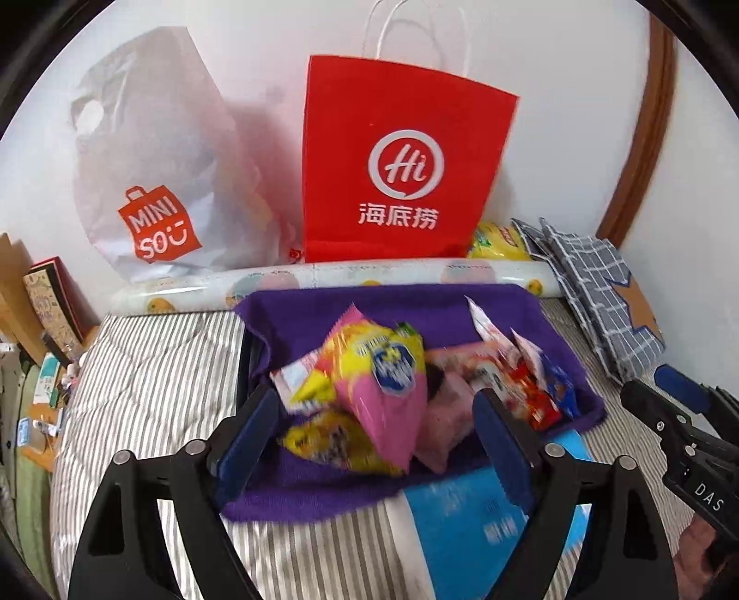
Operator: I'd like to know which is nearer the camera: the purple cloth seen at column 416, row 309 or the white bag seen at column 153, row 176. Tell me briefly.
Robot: The closer one is the white bag.
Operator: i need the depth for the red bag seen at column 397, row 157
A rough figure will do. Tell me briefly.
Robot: 275 mm or so.
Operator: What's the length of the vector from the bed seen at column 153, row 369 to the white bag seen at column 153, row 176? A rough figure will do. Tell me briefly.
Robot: Roughly 196 mm in a straight line.
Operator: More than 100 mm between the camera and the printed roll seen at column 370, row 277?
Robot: Yes.
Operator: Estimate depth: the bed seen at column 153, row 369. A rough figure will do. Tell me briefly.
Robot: Around 228 mm.
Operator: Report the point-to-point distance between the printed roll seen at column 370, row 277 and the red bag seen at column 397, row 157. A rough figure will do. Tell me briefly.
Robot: Estimated: 138 mm.
